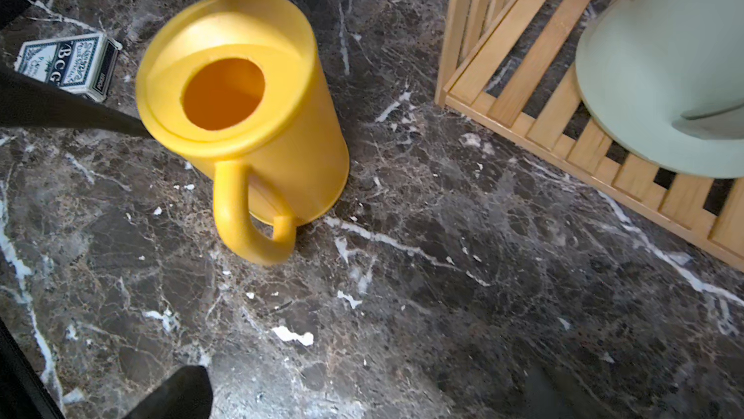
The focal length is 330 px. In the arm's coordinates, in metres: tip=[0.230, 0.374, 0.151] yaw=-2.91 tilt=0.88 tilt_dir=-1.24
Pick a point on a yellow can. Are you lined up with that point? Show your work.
Yellow can: pixel (265, 77)
Spot straight below the gripper: (390, 359)
Error right in the picture ≈ -0.047 m
Error up in the picture ≈ 0.113 m
Picture right, in the arm's axes = (cos(yaw), sin(yaw)) = (cos(-2.91), sin(-2.91)) = (-0.973, -0.230)
Picture up, in the arm's axes = (-sin(yaw), cos(yaw)) = (0.230, -0.973)
Move = error right × picture right + error up × picture up = -0.047 × (-0.973, -0.230) + 0.113 × (0.230, -0.973) = (0.072, -0.099) m
Target = tip + move = (0.230, 0.374) + (0.072, -0.099) = (0.302, 0.275) m
Distance to move = √(0.072² + (-0.099)²) = 0.122 m
Lined up (within 0.02 m)? 0.122 ≥ 0.02, so no
